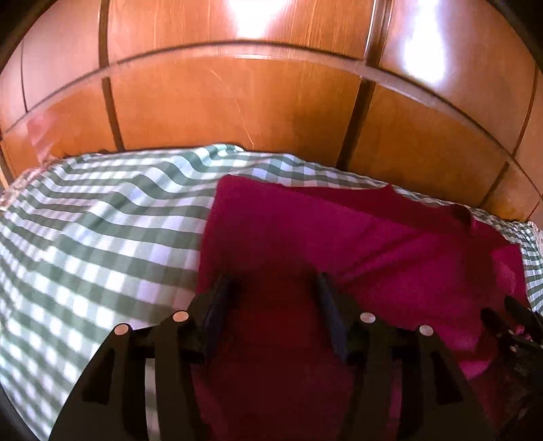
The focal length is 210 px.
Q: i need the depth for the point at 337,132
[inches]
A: 10.8 in
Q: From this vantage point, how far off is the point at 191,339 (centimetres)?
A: 6.8 cm
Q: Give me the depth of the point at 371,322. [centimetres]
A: 7.1 cm
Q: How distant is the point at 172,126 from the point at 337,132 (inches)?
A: 10.0 in
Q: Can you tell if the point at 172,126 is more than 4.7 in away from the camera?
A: yep
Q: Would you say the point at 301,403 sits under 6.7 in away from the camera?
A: yep
